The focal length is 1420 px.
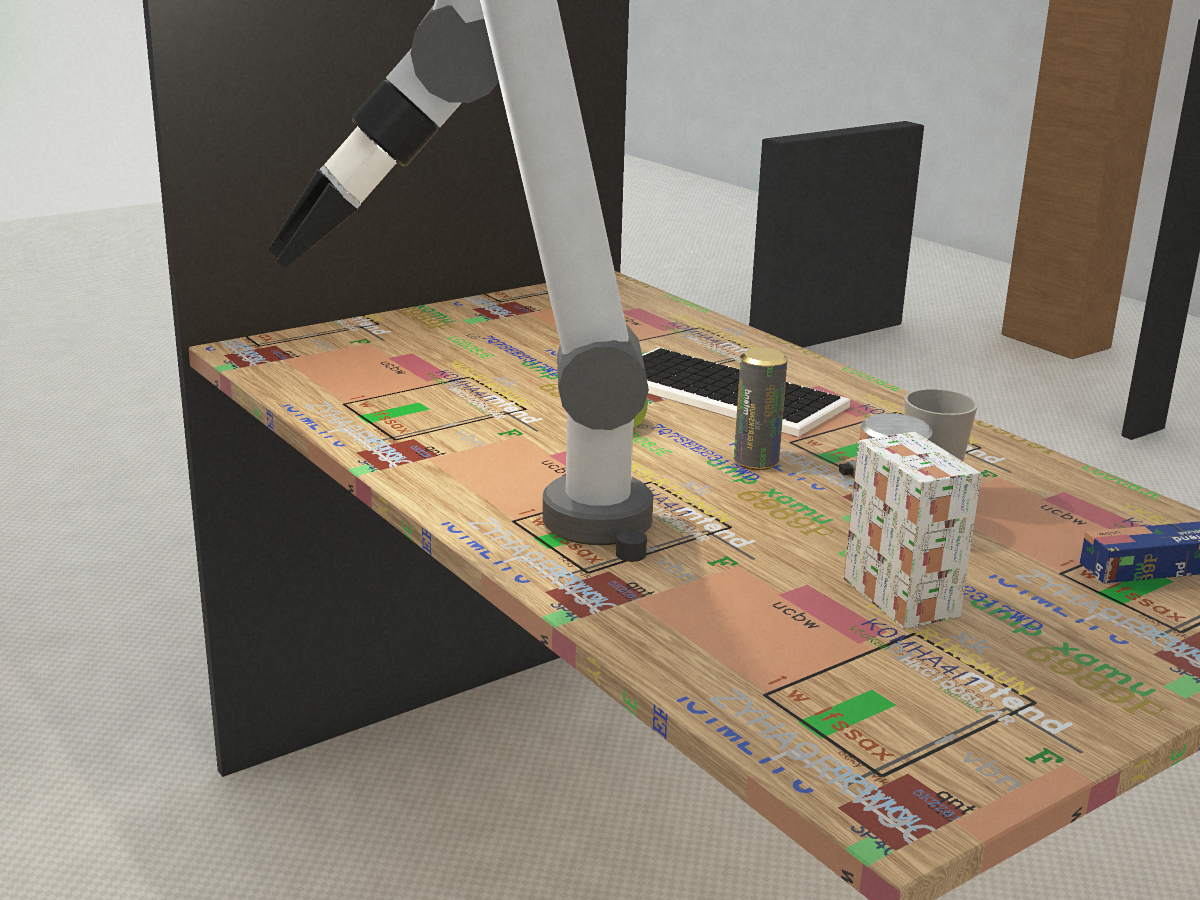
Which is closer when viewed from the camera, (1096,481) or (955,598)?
(955,598)

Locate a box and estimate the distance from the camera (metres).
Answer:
(911, 528), 1.285 metres

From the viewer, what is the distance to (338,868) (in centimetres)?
207.0

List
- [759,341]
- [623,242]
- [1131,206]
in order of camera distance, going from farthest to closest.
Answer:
1. [623,242]
2. [1131,206]
3. [759,341]

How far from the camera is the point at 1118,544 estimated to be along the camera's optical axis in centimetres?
141.0

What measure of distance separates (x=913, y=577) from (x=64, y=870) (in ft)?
4.554

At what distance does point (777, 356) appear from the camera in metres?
1.606

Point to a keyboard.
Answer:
[722, 386]

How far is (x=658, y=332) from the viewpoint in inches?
82.37

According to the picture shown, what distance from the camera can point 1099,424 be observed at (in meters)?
3.745

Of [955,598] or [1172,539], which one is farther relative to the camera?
[1172,539]

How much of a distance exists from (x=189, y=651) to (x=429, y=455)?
1.152 meters

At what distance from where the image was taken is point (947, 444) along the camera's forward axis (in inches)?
60.09

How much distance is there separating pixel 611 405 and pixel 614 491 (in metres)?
0.104

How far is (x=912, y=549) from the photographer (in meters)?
1.288

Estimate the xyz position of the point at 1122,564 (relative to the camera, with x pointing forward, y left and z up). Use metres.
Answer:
(1.407, -0.517, -0.113)

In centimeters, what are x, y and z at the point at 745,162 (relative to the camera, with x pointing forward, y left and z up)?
(613.8, -62.8, 124.1)

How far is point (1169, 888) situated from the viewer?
2.077 meters

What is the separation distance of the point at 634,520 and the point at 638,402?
131mm
